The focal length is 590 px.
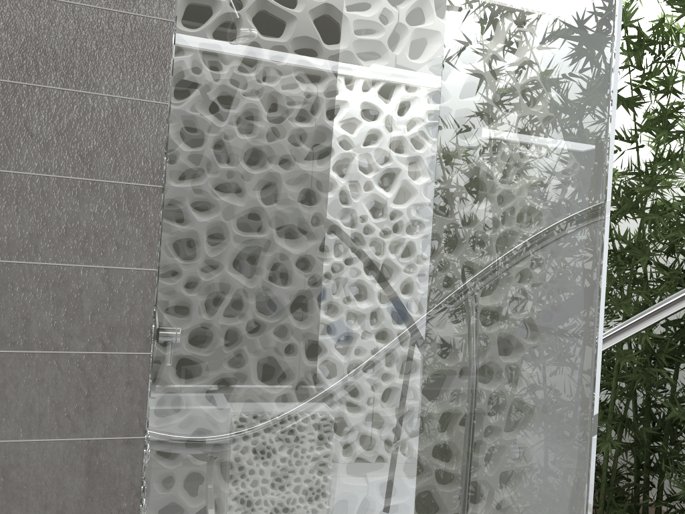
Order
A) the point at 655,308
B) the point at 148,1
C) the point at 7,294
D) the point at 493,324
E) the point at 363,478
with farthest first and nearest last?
the point at 655,308 → the point at 493,324 → the point at 363,478 → the point at 148,1 → the point at 7,294

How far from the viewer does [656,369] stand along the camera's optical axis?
11.1ft

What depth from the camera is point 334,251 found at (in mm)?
1042

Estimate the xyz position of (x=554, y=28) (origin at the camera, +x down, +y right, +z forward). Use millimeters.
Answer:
(-455, 423, 1182)

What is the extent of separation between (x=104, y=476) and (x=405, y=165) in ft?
2.36

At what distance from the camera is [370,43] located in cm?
106

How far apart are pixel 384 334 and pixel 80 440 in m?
0.52

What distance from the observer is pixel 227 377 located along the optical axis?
985mm

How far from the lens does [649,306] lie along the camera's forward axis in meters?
3.69

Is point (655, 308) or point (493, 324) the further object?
point (655, 308)

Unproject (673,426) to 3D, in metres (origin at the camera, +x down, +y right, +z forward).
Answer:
(1.18, 2.30, 4.13)

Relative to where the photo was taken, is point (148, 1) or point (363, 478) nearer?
point (148, 1)

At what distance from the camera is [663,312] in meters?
2.06

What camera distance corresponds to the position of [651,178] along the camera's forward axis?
322 cm

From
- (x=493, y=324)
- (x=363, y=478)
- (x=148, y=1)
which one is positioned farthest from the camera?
(x=493, y=324)

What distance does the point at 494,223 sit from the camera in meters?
1.14

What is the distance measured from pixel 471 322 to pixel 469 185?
0.85 ft

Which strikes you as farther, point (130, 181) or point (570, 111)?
point (570, 111)

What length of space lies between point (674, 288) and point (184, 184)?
3208mm

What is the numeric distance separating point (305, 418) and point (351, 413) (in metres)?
0.08

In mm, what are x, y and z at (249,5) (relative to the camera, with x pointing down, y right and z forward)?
(-421, -156, 992)

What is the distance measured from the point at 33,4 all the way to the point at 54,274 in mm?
405

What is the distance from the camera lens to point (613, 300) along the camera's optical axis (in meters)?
3.30
